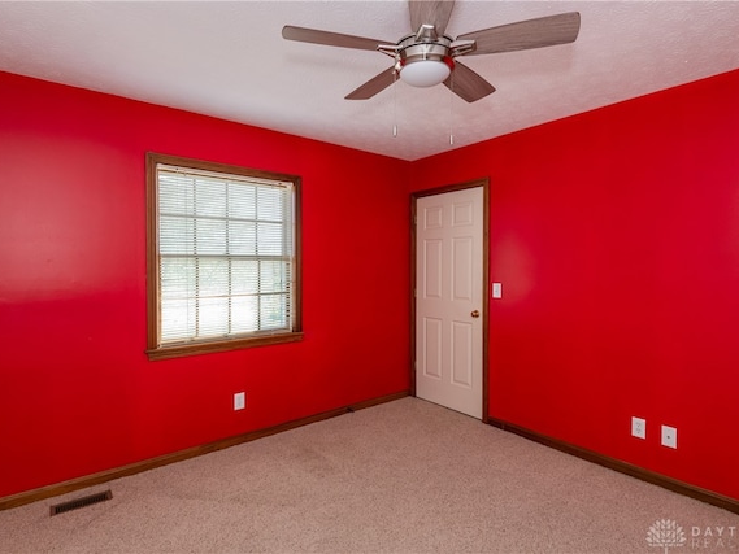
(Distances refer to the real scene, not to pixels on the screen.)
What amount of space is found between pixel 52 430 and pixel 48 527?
1.77 ft

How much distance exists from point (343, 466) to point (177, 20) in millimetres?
2677

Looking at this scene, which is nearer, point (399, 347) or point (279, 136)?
point (279, 136)

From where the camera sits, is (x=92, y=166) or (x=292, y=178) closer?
(x=92, y=166)

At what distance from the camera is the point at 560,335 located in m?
3.21

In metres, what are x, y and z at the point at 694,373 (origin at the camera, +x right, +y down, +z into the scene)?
(1.90, 0.56, 2.55)

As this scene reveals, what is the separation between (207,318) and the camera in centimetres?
319

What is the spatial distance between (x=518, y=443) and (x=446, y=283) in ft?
4.85

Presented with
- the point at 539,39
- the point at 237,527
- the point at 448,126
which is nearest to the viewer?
the point at 539,39

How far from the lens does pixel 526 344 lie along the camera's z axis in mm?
3431

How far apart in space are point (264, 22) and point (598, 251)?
8.07 ft

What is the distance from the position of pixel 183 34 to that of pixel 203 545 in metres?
2.41

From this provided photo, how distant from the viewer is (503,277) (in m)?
3.58

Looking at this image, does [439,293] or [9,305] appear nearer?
[9,305]

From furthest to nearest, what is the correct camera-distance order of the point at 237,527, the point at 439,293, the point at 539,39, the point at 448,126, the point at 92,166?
1. the point at 439,293
2. the point at 448,126
3. the point at 92,166
4. the point at 237,527
5. the point at 539,39

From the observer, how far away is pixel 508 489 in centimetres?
264

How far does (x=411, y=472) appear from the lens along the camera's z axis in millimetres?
2852

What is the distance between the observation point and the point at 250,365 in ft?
11.0

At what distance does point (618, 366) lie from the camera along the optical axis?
2.88 metres

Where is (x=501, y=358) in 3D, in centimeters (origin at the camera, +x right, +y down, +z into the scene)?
(109, 67, 362)

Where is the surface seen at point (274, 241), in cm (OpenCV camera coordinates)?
(-75, -28, 353)

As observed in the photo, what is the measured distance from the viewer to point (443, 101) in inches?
111

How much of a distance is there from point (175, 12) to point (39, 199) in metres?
1.42
